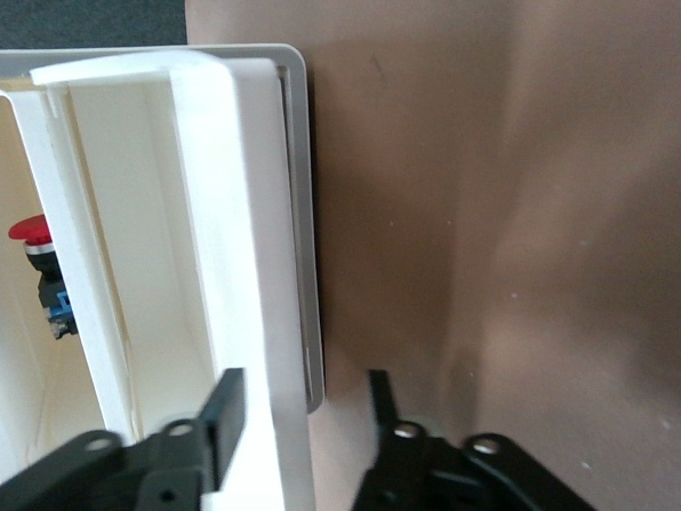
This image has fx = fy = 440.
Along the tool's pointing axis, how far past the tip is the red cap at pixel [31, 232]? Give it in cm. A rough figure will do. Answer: 11cm
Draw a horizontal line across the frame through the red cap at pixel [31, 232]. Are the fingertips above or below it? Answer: below
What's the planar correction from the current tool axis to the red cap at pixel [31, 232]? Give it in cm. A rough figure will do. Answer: 17cm to the left; 6cm up
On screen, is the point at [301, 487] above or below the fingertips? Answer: below
